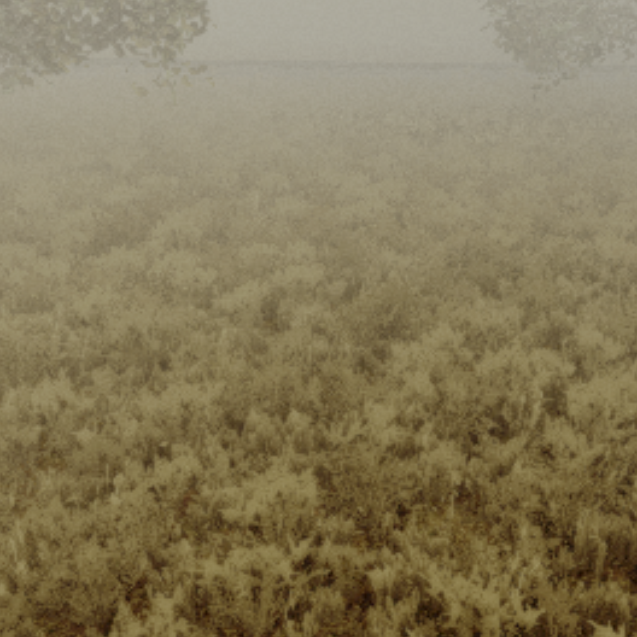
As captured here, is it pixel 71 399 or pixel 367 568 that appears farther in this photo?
pixel 71 399

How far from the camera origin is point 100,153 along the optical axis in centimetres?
1631

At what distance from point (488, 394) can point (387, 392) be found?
2.83 ft

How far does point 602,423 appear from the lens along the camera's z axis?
623 centimetres

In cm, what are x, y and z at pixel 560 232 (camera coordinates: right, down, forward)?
(387, -136, 1185)

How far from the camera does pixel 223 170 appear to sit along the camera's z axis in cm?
1377

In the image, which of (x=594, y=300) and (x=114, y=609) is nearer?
(x=114, y=609)

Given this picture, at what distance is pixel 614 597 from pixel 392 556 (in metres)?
1.40

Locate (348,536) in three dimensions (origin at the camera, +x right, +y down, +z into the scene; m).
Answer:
(0.23, 1.49, 5.32)

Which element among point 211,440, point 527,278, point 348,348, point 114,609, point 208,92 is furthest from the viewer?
point 208,92

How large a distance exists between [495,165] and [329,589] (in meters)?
12.2

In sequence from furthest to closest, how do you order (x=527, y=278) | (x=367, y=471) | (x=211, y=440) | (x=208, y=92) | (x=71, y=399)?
(x=208, y=92)
(x=527, y=278)
(x=71, y=399)
(x=211, y=440)
(x=367, y=471)

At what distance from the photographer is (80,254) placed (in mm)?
10689

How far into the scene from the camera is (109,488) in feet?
19.4

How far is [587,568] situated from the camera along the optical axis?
16.9 feet

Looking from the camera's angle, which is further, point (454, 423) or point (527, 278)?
point (527, 278)

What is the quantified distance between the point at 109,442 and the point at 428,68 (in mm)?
34385

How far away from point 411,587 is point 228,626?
1123 mm

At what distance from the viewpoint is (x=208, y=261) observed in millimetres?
9925

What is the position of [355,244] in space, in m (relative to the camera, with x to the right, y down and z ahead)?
(0.54, -0.99, 10.24)

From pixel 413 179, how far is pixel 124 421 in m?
9.43

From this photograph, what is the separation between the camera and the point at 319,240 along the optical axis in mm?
11134
